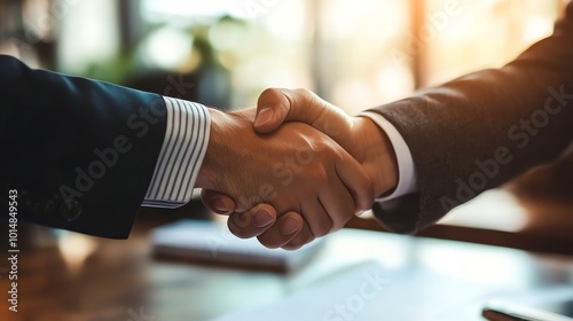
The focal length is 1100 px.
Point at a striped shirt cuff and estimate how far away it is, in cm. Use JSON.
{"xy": [179, 154], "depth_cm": 91.2}
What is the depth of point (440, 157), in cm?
100.7
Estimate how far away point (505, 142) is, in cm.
104.6
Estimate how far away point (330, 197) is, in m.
1.00
